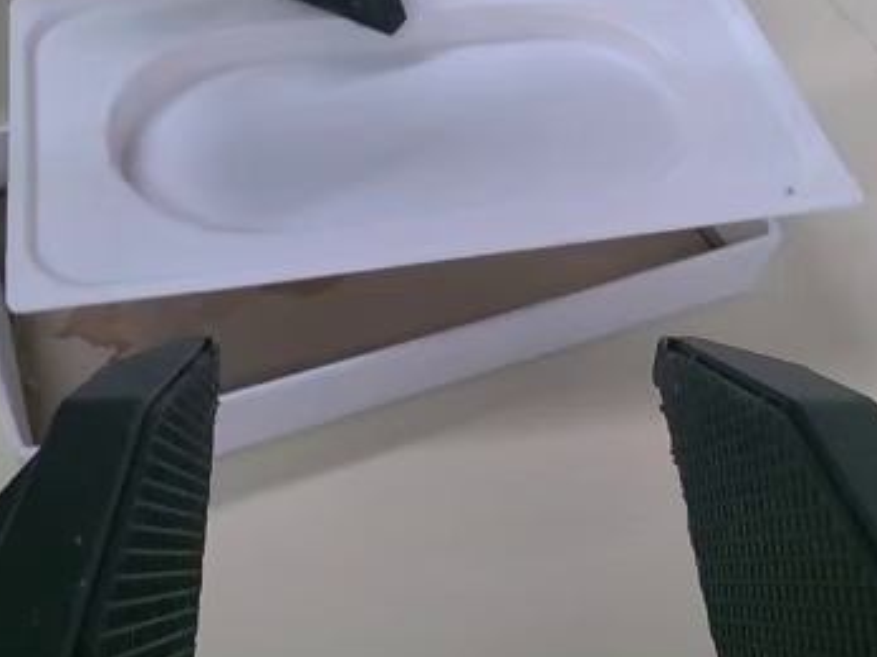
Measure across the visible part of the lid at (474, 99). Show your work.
Real size ≈ 17.0 cm
Edges: (11, 156), (779, 63)
Apparent size = √((779 - 11)² + (156 - 63)²) = 774 px
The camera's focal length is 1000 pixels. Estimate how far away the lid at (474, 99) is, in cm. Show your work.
Distance from the camera = focal length × real size / apparent size = 1000 × 17.0 / 774 = 22.0 cm
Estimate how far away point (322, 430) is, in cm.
19.9
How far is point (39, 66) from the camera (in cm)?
21.2
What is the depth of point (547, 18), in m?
0.23
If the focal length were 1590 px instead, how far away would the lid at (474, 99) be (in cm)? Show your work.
Distance from the camera = focal length × real size / apparent size = 1590 × 17.0 / 774 = 34.9 cm
